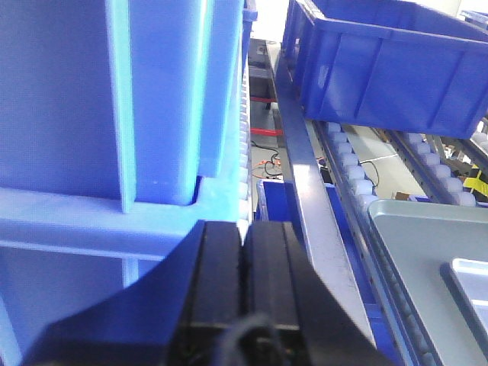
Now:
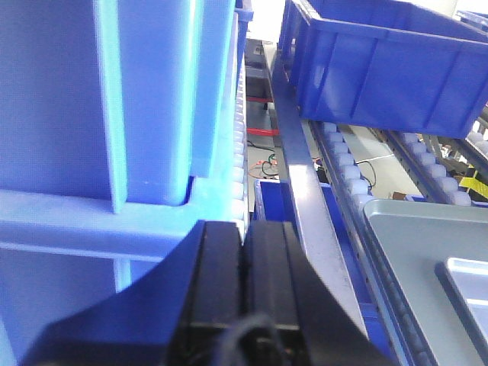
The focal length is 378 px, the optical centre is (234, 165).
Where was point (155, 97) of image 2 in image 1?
[165, 97]
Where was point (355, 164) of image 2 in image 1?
[359, 164]
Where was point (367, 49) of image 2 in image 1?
[371, 49]
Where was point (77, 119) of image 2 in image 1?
[87, 119]
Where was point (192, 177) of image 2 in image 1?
[200, 177]
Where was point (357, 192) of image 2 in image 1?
[361, 192]
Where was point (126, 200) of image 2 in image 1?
[135, 200]
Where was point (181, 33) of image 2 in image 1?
[191, 34]
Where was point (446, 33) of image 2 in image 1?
[450, 34]
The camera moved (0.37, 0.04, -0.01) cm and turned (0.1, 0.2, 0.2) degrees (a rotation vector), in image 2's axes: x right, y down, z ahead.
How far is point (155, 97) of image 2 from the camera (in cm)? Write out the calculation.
Match in image 1: (165, 97)
Lens distortion: small
Without the rotation = (165, 97) rotated by (-0.1, -0.2, -0.2) degrees = (163, 98)
Disparity in x = 163 - 155 = 8 px, too small to triangulate
Estimated depth ≈ 17.5 cm
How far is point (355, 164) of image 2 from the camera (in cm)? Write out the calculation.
Match in image 1: (359, 164)
Lens distortion: small
Without the rotation = (359, 164) rotated by (-0.1, -0.2, -0.2) degrees = (358, 164)
Disparity in x = 358 - 355 = 3 px, too small to triangulate
Estimated depth ≈ 58.6 cm
